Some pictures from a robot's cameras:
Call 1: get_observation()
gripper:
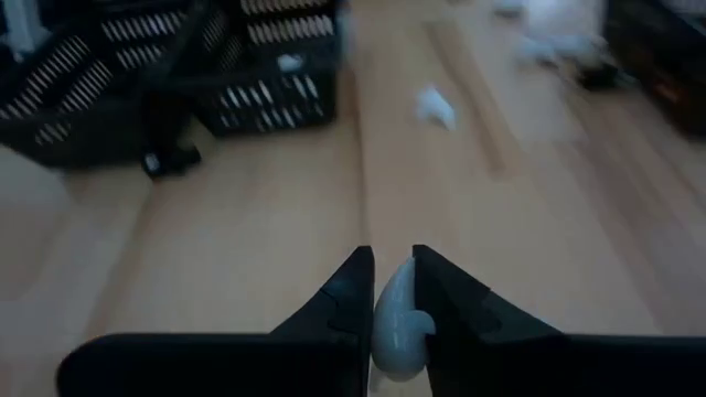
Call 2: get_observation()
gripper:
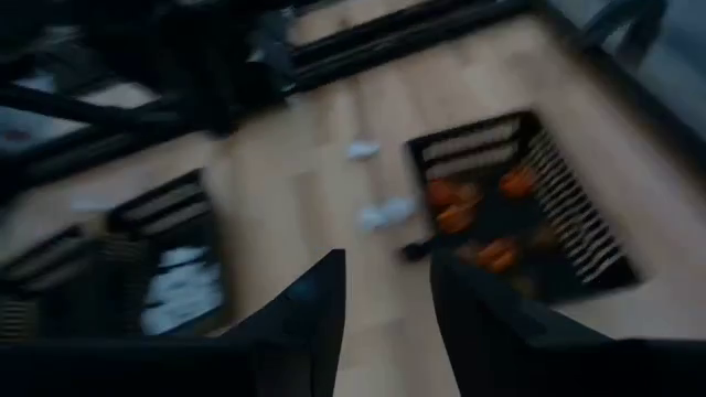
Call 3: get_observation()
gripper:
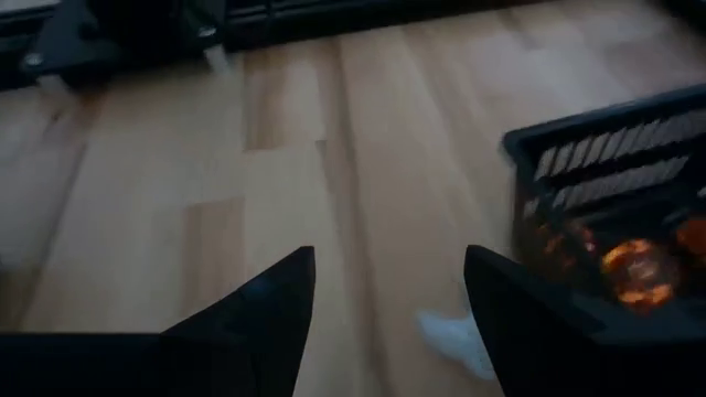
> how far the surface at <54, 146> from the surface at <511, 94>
27.5 cm
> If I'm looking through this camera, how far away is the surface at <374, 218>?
17.0 cm
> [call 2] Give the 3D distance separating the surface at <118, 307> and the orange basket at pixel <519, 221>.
35.3 cm
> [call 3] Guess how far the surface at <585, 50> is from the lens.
23.3 cm
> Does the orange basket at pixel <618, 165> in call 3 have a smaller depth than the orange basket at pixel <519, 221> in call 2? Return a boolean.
true
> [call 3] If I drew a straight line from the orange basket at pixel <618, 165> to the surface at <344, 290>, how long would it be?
12.5 cm
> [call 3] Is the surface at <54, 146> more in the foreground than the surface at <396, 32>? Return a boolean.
true
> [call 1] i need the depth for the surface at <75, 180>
24.5 cm
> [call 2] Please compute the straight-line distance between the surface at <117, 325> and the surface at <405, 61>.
41.1 cm
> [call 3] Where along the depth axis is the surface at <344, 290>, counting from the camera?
15.1 cm
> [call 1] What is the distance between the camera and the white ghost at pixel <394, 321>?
9.1 cm
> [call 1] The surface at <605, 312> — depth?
14.9 cm
